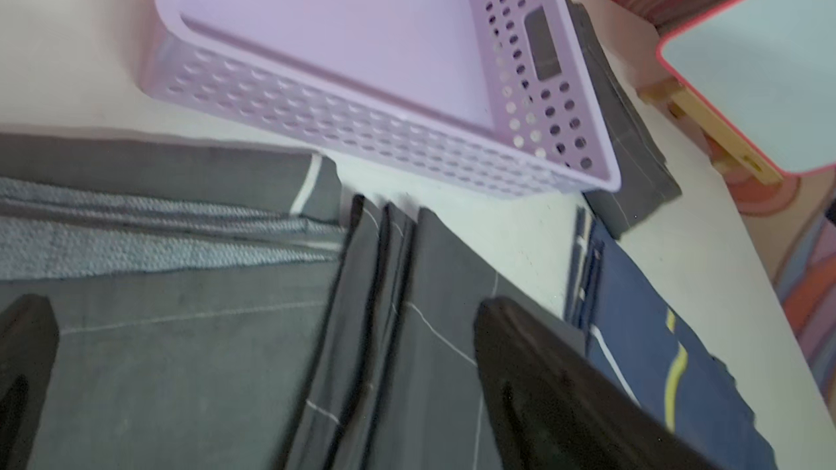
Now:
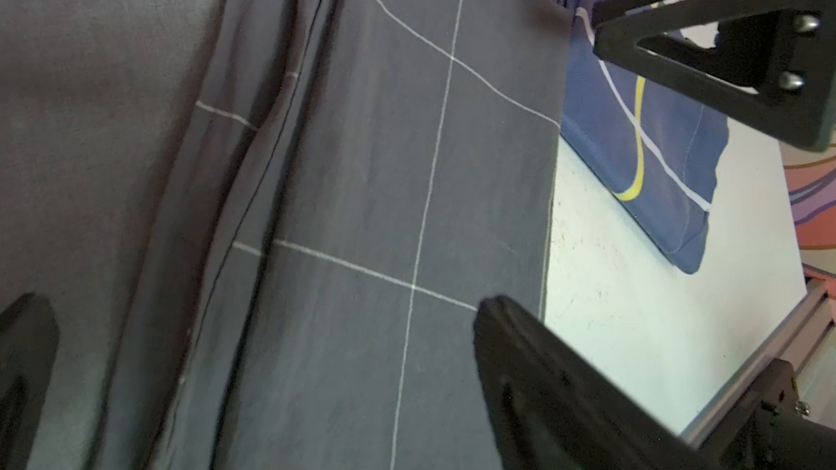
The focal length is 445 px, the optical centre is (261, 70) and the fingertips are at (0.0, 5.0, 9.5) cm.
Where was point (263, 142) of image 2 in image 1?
[349, 439]
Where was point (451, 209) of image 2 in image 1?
out of view
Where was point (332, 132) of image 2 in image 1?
[396, 435]
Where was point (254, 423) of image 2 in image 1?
out of view
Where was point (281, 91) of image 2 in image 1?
[361, 397]
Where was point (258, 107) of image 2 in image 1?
[346, 408]
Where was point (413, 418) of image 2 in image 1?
out of view
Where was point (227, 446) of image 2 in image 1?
out of view
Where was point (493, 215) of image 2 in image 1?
out of view
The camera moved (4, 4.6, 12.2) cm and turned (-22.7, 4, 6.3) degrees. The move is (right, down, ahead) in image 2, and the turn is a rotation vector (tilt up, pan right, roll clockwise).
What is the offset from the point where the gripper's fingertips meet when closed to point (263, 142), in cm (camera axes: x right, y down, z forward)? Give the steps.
Same point in image 1: (349, 439)
Lens distortion: small
With the camera's turn undone = (349, 439) rotated by (22.7, -4, -6.3) degrees = (326, 196)
Parallax in x = 326 - 263 = 63 px
Pixels from centre = 326 - 261 = 65 px
Depth = (focal length · move right - pixels from centre · move ahead) / parallax = (445 · 4 - 65 · 12.2) / 63 = (1780 - 793) / 63 = 987 / 63 = 15.7 cm
Right of the camera = (x - centre x) · depth / focal length = (263 - 261) · 15.7 / 445 = 0.1 cm
Down from the camera = (y - centre y) · depth / focal length = (142 - 70) · 15.7 / 445 = 2.5 cm
Offset = (right, down, depth) - fingertips = (0.1, 2.5, 15.7) - (0.0, 5.0, 9.5) = (0.1, -2.5, 6.2) cm
Would closing now pinch that exact spot? no
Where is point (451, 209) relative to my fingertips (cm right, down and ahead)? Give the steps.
Same point in image 1: out of view, so can't triangulate
Estimated depth ≈ 20.1 cm
Right of the camera ≈ 8.6 cm
Down from the camera ≈ 5.9 cm
Offset = (right, down, depth) - fingertips = (8.6, 5.9, 20.1) - (0.0, 5.0, 9.5) = (8.6, 0.9, 10.6) cm
Would closing now pinch that exact spot? no
